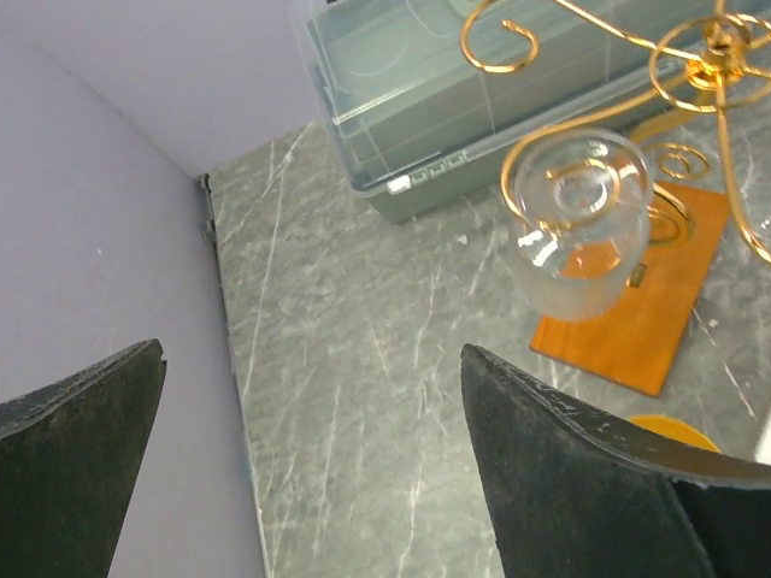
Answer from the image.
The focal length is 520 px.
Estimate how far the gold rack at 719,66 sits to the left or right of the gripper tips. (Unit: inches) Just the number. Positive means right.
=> 8
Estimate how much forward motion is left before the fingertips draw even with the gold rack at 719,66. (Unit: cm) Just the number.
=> 16
